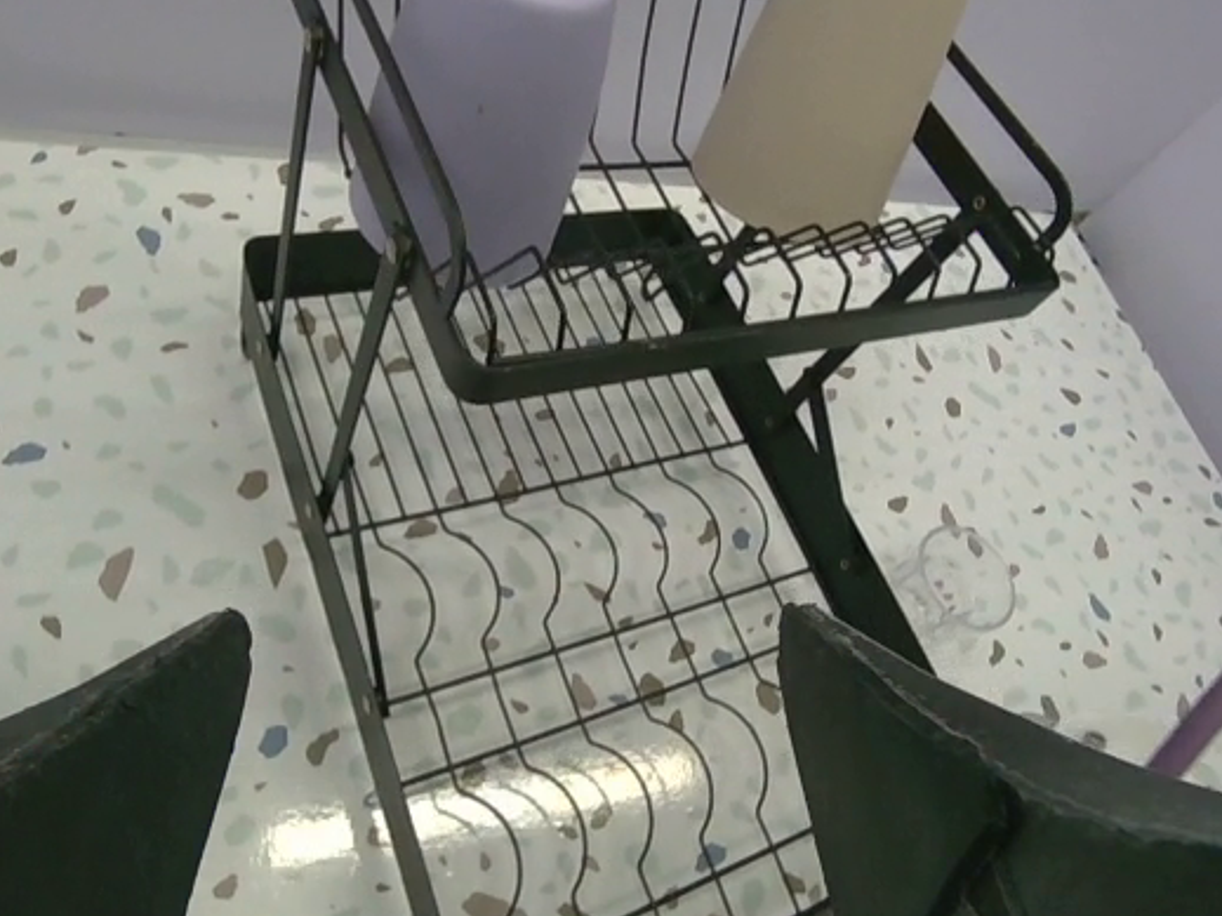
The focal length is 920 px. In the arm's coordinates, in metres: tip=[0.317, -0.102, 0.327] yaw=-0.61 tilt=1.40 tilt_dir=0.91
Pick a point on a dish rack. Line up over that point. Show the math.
Dish rack: pixel (568, 498)
Going straight down, the gripper lands at: (330, 878)
Error right in the image ≈ 0.111 m
Error up in the image ≈ 0.210 m
Image right, in the arm's axes = (cos(yaw), sin(yaw)) = (cos(-0.61), sin(-0.61)) = (0.820, -0.573)
Image up, in the arm's axes = (-sin(yaw), cos(yaw)) = (0.573, 0.820)
Move = error right × image right + error up × image up = 0.111 × (0.820, -0.573) + 0.210 × (0.573, 0.820) = (0.211, 0.109) m
New position = tip + move = (0.317, -0.102) + (0.211, 0.109) = (0.528, 0.007) m
Length of the move = √(0.211² + 0.109²) = 0.237 m
Lined up to begin with (within 0.02 m)? 0.237 ≥ 0.02, so no
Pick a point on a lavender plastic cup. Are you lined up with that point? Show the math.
Lavender plastic cup: pixel (500, 38)
Going straight down, the gripper lands at: (330, 878)
Error right in the image ≈ -0.003 m
Error up in the image ≈ 0.179 m
Image right, in the arm's axes = (cos(yaw), sin(yaw)) = (cos(-0.61), sin(-0.61)) = (0.820, -0.573)
Image up, in the arm's axes = (-sin(yaw), cos(yaw)) = (0.573, 0.820)
Move = error right × image right + error up × image up = -0.003 × (0.820, -0.573) + 0.179 × (0.573, 0.820) = (0.100, 0.148) m
New position = tip + move = (0.317, -0.102) + (0.100, 0.148) = (0.417, 0.046) m
Length of the move = √(0.100² + 0.148²) = 0.179 m
Lined up (within 0.02 m)? 0.179 ≥ 0.02, so no
